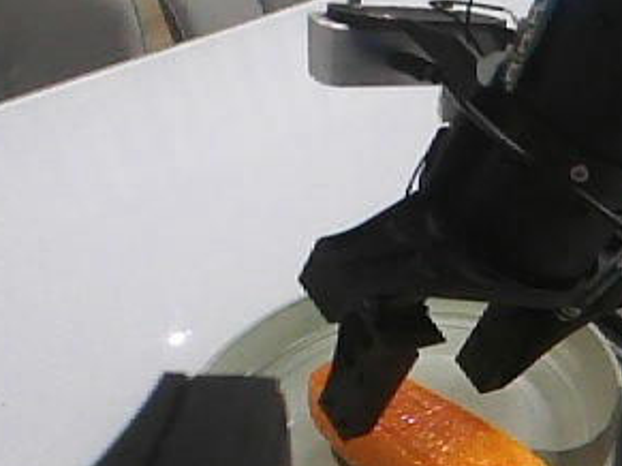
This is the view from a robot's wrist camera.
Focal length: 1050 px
For the surface at 428,45 versus the surface at 41,3, closer to the camera is the surface at 428,45.
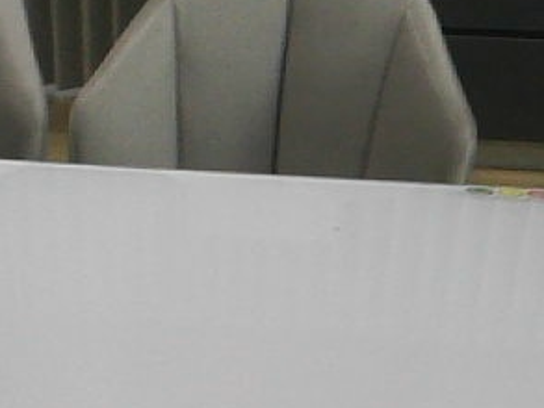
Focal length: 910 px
For the surface at 84,325 versus the surface at 155,234, closer to the camera is the surface at 84,325.
